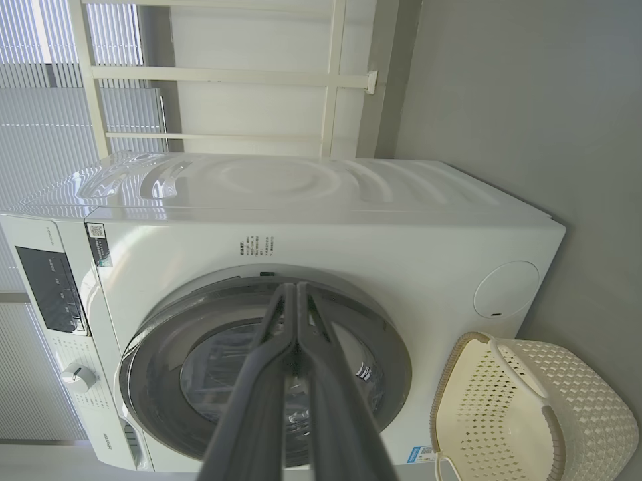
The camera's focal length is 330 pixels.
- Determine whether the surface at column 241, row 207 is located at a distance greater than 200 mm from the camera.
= yes
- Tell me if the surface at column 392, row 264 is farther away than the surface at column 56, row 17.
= no
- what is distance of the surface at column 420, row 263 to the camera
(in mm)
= 474
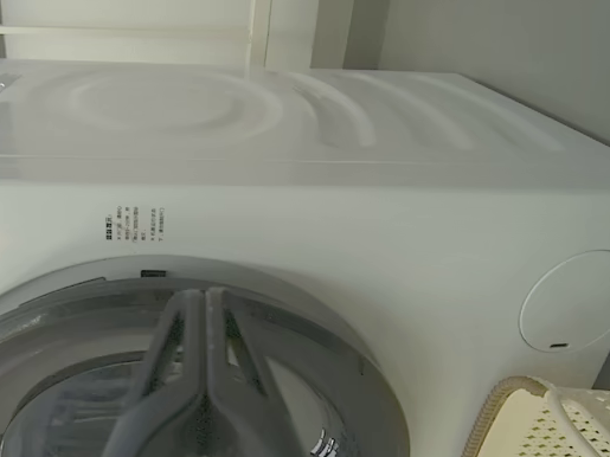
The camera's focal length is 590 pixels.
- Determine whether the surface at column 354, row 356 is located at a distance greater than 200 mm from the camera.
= yes
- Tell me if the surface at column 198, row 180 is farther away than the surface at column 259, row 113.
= no
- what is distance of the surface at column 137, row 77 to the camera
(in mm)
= 622
